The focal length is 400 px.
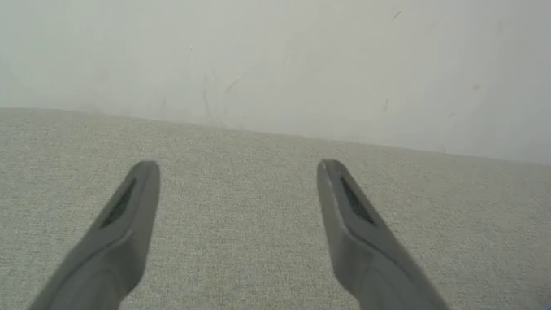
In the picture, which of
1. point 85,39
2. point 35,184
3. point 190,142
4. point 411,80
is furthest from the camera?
point 411,80

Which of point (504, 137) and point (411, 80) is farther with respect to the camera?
point (504, 137)

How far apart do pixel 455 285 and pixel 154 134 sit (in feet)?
0.890

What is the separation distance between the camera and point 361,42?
0.532 meters

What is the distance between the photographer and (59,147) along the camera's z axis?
34.0 centimetres

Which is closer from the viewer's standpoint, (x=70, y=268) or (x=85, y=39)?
(x=70, y=268)

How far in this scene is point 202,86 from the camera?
0.548m

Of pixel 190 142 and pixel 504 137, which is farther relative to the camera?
pixel 504 137

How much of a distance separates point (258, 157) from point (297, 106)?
0.756ft

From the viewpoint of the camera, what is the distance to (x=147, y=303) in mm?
223

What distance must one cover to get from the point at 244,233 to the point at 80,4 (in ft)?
1.230

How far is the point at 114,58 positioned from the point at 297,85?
0.817ft

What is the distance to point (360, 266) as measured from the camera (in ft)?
0.262

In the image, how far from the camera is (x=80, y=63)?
51.2cm

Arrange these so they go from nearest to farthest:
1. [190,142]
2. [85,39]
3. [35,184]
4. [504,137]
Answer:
[35,184] → [190,142] → [85,39] → [504,137]

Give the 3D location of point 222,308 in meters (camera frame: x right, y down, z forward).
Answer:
(-0.030, 0.083, 0.228)

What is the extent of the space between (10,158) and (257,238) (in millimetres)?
214

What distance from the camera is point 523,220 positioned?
0.350m

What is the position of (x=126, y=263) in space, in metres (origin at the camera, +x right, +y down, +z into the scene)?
(-0.029, 0.021, 0.079)

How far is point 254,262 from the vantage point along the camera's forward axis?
10.17 inches

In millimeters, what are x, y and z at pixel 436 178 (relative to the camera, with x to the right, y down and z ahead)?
(148, 21, 387)

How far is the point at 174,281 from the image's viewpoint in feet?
0.779

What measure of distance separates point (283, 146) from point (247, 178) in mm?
71
